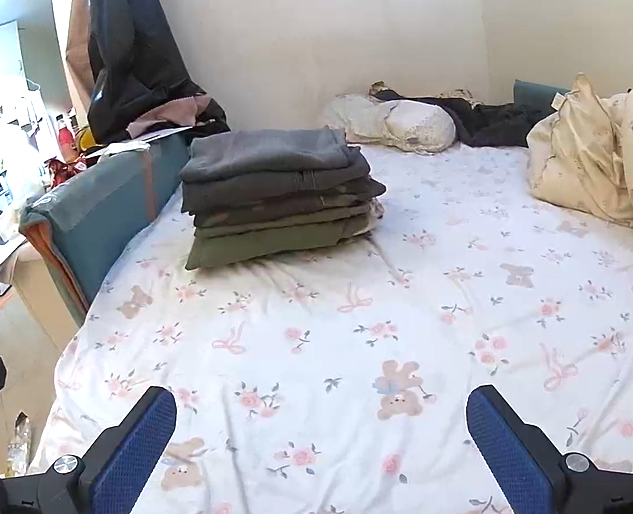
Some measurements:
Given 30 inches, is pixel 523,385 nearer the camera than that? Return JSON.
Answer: {"result": true}
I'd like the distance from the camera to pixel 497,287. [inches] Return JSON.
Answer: {"result_in": 17.0}
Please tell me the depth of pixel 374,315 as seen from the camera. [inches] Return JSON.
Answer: {"result_in": 17.1}
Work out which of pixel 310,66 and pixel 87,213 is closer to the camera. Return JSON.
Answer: {"result": "pixel 87,213"}
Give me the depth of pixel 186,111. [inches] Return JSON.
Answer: {"result_in": 43.0}
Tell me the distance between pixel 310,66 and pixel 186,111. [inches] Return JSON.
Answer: {"result_in": 25.3}
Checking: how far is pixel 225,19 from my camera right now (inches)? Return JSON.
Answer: {"result_in": 49.9}
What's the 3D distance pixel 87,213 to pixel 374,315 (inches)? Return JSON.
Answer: {"result_in": 20.4}
